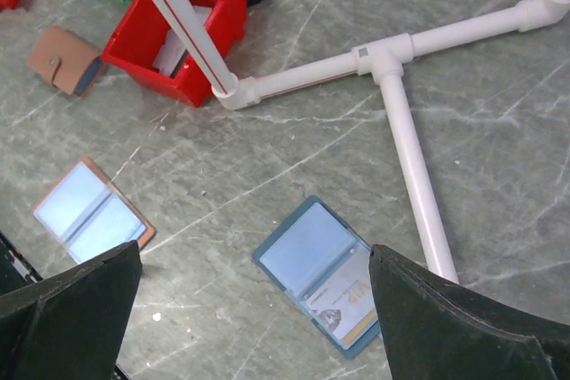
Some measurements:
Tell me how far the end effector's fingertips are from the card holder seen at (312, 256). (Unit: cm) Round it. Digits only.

30

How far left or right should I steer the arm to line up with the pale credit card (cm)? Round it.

right 8

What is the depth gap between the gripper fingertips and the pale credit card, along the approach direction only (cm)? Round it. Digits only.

11

